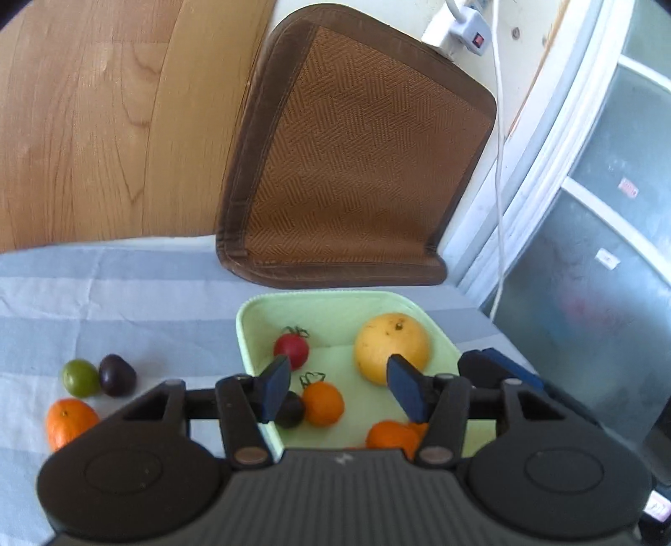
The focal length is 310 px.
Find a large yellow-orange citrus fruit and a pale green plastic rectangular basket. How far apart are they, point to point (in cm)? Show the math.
Large yellow-orange citrus fruit: at (388, 334), depth ≈ 23.5 cm
Pale green plastic rectangular basket: at (334, 315), depth ≈ 26.4 cm
Gap in the image plane ≈ 4.3 cm
Depth gap = 26.4 − 23.5 = 2.9 cm
Straight-line distance = √(gap in the image plane² + depth gap²) = √(4.3² + 2.9²) = 5.2 cm
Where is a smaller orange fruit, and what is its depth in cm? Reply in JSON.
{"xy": [325, 404], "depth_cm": 19.5}
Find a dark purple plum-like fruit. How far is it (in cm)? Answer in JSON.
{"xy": [117, 376], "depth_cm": 15.5}
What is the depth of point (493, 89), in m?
0.375
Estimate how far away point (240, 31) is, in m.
0.206
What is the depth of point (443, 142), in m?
0.390
